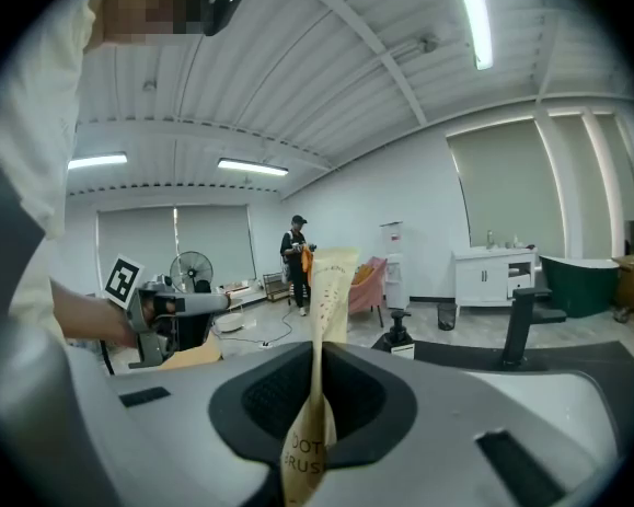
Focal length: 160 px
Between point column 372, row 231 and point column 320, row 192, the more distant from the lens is point column 320, row 192.
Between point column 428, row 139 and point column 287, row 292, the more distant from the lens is point column 287, row 292.
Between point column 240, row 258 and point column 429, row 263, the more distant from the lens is point column 240, row 258.
